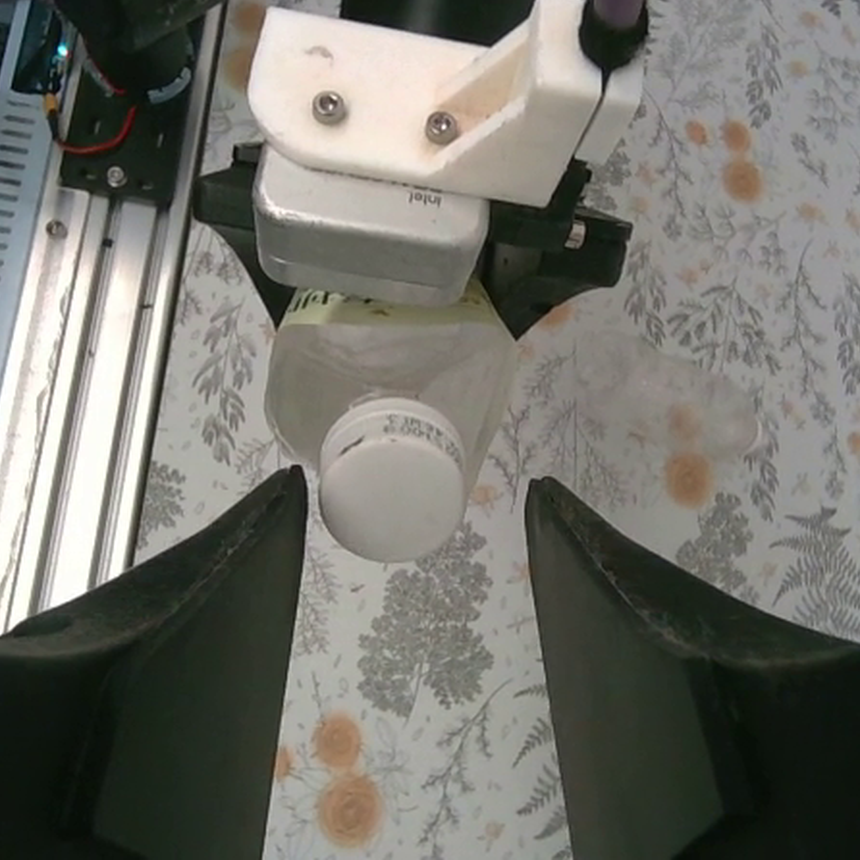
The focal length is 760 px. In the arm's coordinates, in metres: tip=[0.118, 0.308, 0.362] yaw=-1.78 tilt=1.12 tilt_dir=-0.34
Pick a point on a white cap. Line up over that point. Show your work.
White cap: pixel (398, 481)
Going straight down, the gripper lands at: (415, 491)
Error right in the picture: about -0.004 m
Error up in the picture: about 0.001 m
Picture right, in the arm's axes = (cos(yaw), sin(yaw)) = (cos(-1.78), sin(-1.78)) = (-0.208, -0.978)
Picture up, in the arm's axes = (-sin(yaw), cos(yaw)) = (0.978, -0.208)
Move = error right * picture right + error up * picture up = -0.004 * (-0.208, -0.978) + 0.001 * (0.978, -0.208) = (0.002, 0.004) m
New position = tip + move = (0.118, 0.308) + (0.002, 0.004) = (0.120, 0.312) m
Distance to move = sqrt(0.002^2 + 0.004^2) = 0.004 m
Lined up to begin with (within 0.02 m)? 0.004 < 0.02, so yes
